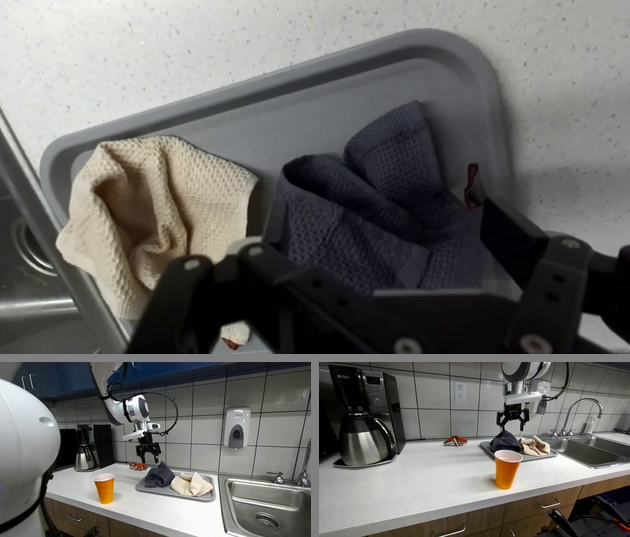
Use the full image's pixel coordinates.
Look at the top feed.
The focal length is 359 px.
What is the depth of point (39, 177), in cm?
36.5
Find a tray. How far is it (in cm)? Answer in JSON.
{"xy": [304, 122], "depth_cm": 29.4}
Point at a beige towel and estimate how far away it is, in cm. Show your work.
Pixel: (147, 206)
Opposite edges: (83, 270), (213, 154)
Size in the image = sqrt((213 - 83)**2 + (270 - 154)**2) = 174 px
Actual size ~ 16.0 cm
Distance = focal length * actual size / size in the image = 359 * 16.0 / 174 = 33.0 cm
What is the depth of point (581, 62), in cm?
24.8
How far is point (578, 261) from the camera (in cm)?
10.1
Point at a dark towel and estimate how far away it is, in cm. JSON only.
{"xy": [354, 240], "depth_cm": 25.4}
